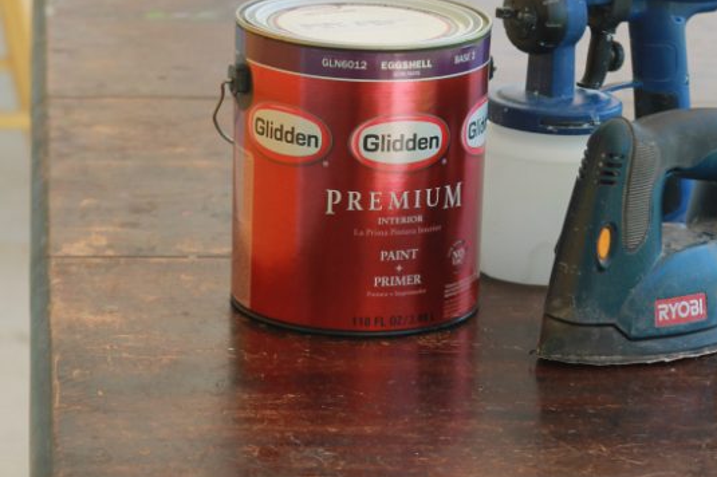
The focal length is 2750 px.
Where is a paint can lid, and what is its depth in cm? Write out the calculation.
Location: (365, 20)
Endpoints: (239, 15), (489, 23)
Apparent size = √((489 − 239)² + (23 − 15)²) = 250 px
Actual size ≈ 16.5 cm
Depth = focal length × actual size / apparent size = 2750 × 16.5 / 250 = 181.5 cm
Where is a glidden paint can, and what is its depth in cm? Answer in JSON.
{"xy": [359, 161], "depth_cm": 173.5}
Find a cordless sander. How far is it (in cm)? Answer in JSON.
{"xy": [694, 253], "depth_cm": 180.1}
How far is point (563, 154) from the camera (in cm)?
190.5
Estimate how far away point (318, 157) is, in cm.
173.7
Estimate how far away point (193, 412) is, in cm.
170.3
